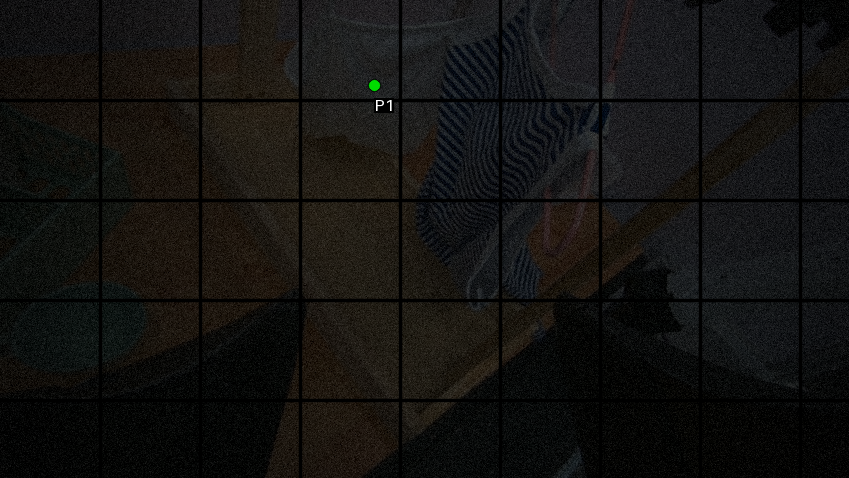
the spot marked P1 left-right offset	Left by 2.5 inches
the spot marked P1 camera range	18.5 inches
